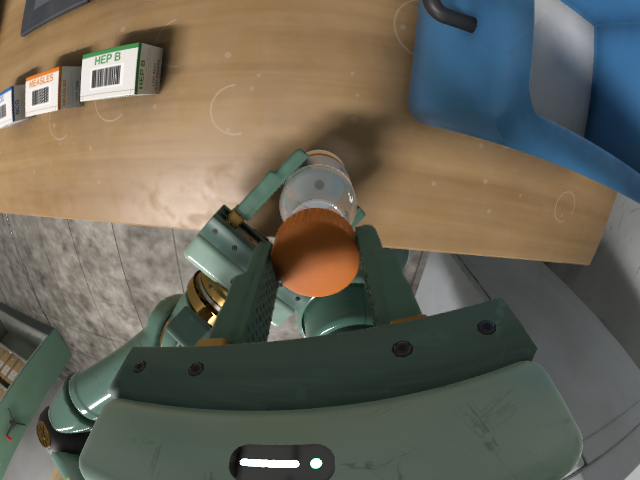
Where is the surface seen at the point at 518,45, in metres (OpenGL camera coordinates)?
(0.102, 0.100, -0.092)

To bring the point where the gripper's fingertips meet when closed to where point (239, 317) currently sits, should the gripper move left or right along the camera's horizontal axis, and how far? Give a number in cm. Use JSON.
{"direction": "left", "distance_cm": 2.8}

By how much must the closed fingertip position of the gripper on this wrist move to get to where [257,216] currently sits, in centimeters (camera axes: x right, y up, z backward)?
(-7.1, 3.3, -16.7)

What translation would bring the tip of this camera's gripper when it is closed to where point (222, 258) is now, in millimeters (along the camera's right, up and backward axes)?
(-78, -10, -67)

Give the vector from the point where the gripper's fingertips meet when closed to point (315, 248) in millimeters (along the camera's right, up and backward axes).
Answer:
(0, 1, 17)

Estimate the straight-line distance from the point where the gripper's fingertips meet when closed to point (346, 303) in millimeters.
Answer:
518

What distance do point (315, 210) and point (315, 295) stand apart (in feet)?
0.150

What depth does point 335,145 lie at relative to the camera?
0.927 ft

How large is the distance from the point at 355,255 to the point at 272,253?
4.1 cm

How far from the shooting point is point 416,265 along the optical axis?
4.253 ft

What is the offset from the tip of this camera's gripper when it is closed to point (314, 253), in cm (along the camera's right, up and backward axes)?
(-0.1, -0.1, 1.6)

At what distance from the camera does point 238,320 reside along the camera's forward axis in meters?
0.095

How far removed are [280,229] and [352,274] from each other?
4.4cm

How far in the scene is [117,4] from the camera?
18.6cm

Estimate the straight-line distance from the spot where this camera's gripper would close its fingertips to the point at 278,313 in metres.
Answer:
0.115

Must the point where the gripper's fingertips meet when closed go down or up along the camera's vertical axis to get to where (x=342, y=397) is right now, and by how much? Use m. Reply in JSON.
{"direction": "down", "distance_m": 0.025}

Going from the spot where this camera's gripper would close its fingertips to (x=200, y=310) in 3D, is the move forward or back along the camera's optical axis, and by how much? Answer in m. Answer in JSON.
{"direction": "forward", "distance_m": 0.055}

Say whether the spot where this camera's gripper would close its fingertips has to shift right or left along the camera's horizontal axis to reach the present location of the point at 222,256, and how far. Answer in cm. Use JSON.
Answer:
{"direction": "left", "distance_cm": 7.8}

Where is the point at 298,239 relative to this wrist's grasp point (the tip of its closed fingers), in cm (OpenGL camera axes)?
(-0.8, 0.6, 2.0)

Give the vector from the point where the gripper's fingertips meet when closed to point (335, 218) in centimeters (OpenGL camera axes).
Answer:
(1.0, 1.6, 1.4)
